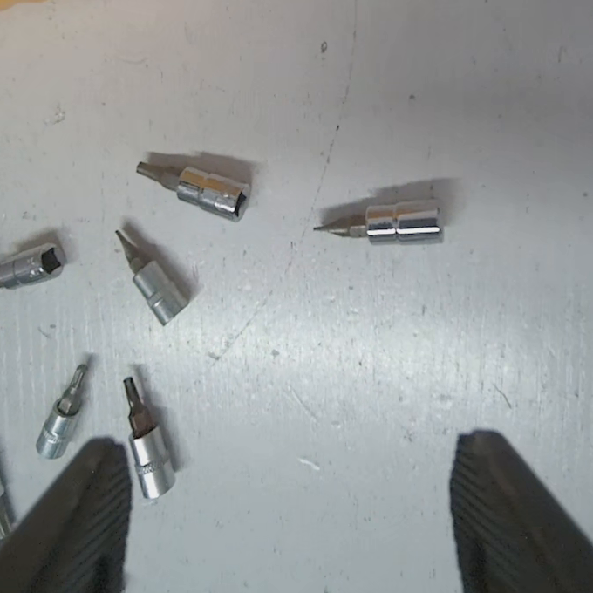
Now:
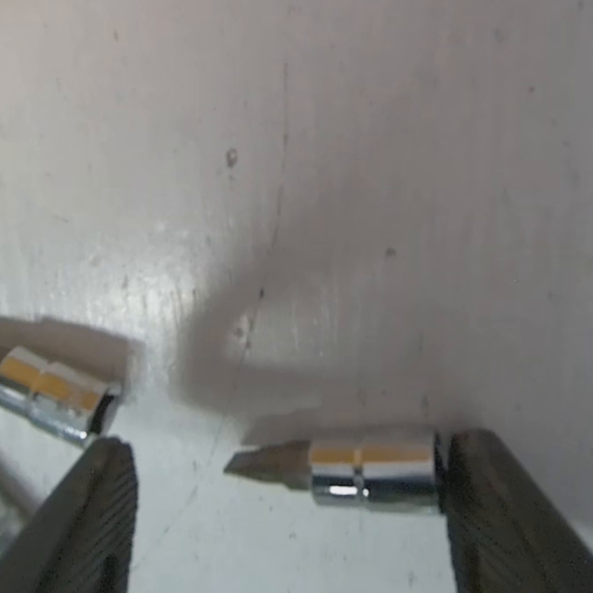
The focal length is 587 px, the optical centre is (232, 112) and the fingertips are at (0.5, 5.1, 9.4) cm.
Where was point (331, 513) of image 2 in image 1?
[377, 254]
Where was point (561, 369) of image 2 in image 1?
[507, 159]
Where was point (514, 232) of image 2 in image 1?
[479, 80]
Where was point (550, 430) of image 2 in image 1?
[502, 197]
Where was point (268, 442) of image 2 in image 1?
[338, 218]
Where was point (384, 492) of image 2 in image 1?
[412, 228]
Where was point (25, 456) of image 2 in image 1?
[183, 248]
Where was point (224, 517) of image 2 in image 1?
[308, 279]
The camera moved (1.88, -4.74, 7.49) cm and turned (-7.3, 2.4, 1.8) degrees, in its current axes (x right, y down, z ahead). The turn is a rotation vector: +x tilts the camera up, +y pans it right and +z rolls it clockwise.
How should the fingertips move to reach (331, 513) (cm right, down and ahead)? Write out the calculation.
In image 1: (377, 254)
Lens distortion: small
Without the rotation = (377, 254) rotated by (7.3, -2.4, -1.8) degrees = (351, 172)
Shift in y = 172 - 513 = -341 px
Pixels from centre = 172 - 112 = 60 px
Depth = (focal length * move down - pixels from centre * move ahead) / shift = (587 * (-4.74) - 60 * 7.49) / (-341) = (-2782.38 - 449.4) / (-341) = -3231.78 / (-341) = 9.5 cm
Right of the camera: about 1.6 cm
Down from the camera: about 6.0 cm
From the fingertips = (right, down, depth) - fingertips = (1.6, 6.0, 9.5) - (0.5, 5.1, 9.4) = (1.1, 0.9, 0.1) cm
Between the fingers? yes
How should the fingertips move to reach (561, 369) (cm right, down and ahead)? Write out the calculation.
In image 1: (507, 159)
Lens distortion: small
Without the rotation = (507, 159) rotated by (7.3, -2.4, -1.8) degrees = (477, 76)
Shift in y = 76 - 369 = -293 px
Pixels from centre = 76 - 112 = -36 px
Depth = (focal length * move down - pixels from centre * move ahead) / shift = (587 * (-4.74) - (-36) * 7.49) / (-293) = (-2782.38 - (-269.64)) / (-293) = -2512.74 / (-293) = 8.6 cm
Right of the camera: about 4.8 cm
Down from the camera: about 3.5 cm
From the fingertips = (right, down, depth) - fingertips = (4.8, 3.5, 8.6) - (0.5, 5.1, 9.4) = (4.3, -1.6, -0.8) cm
Between the fingers? no
